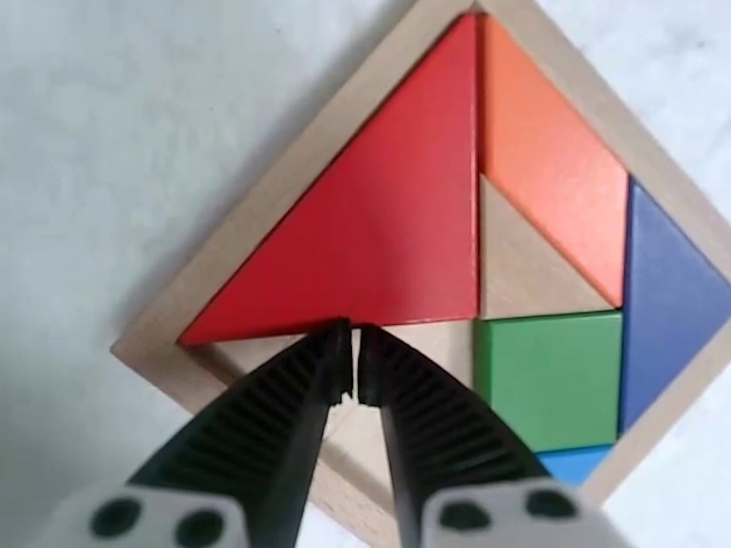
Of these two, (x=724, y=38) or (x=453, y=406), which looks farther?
(x=724, y=38)

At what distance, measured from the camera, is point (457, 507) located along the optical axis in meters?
0.074

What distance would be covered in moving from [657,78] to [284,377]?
0.381ft

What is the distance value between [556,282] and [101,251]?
106 mm

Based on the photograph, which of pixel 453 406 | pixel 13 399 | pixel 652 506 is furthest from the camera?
pixel 652 506

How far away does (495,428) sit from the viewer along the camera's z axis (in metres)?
0.091

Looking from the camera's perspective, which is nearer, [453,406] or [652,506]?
[453,406]

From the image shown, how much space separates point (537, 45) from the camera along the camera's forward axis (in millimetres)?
119

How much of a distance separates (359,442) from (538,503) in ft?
0.211

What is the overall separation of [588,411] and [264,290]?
86 mm

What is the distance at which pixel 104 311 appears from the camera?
0.121 meters

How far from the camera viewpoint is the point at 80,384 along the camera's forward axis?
0.123 meters

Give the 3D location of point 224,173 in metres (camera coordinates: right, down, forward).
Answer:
(-0.032, -0.023, 0.120)

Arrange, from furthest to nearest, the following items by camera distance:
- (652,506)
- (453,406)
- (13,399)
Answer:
(652,506) → (13,399) → (453,406)

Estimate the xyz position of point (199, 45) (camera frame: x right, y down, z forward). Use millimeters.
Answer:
(-37, -50, 116)

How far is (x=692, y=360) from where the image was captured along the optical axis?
0.448ft

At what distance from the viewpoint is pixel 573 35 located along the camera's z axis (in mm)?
127

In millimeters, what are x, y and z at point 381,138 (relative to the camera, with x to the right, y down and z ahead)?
(4, -30, 117)

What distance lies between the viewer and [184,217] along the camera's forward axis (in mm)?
120

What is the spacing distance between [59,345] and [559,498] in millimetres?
108

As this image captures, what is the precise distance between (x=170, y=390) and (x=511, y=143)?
95 mm

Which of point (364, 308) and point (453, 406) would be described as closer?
point (453, 406)

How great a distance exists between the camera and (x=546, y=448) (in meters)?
0.134
